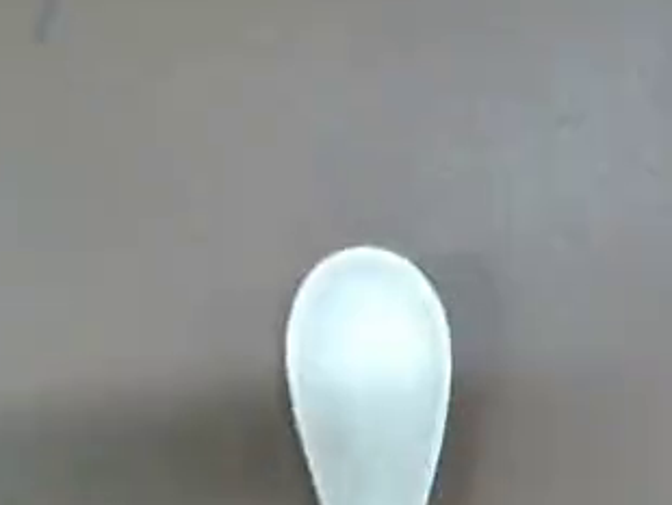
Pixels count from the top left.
### Tell me the distance from the camera to the spoon at x=369, y=462. Round it.
7 inches

### Please report the distance between the lens and the spot at pixel x=603, y=358. Round it.
7 inches

### What's the z-distance of the spot at pixel x=37, y=319 from the camera? Round it.
8 inches

### Estimate the camera's range to the spot at pixel x=159, y=469. Round it.
8 inches

### From where this photo was taken, how far away is the spot at pixel x=603, y=217? Round it.
7 inches

### For this image, determine the depth of the spot at pixel x=163, y=189. Round it.
8 inches

### What's the distance from my viewpoint to the spot at pixel x=328, y=369? Round it.
7 inches

### Find the distance between the spot at pixel x=603, y=217 and the spoon at x=369, y=462. Round it.
3 inches

